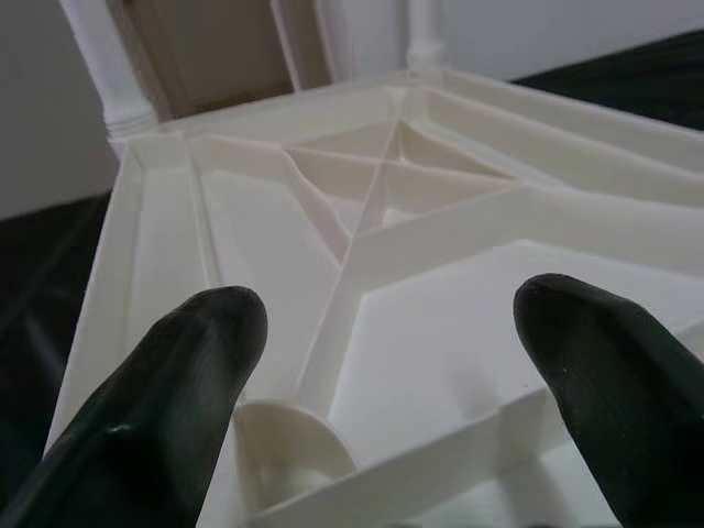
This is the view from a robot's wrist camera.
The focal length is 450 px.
### Let me know the depth of point (432, 482). Report lengths in cm. No need to be exact.
Close to 11 cm.

### Where along the depth axis is point (600, 347), counting from the camera (cm)? No need to be exact.
About 7 cm from the camera.

### Estimate how far from the lens point (568, 333) is. Report lengths in cm. No need to be exact.
About 8 cm.

### Please tell me the depth of point (155, 392) as seen from the camera. Report lengths in cm. No need to be exact.
About 6 cm from the camera.

### How distant is point (432, 482) from point (155, 392) (cm)? No need to be exact.
8 cm

### From where this photo was taken, how far away is point (196, 347) (cm)? No need to be exact.
Somewhere near 7 cm.

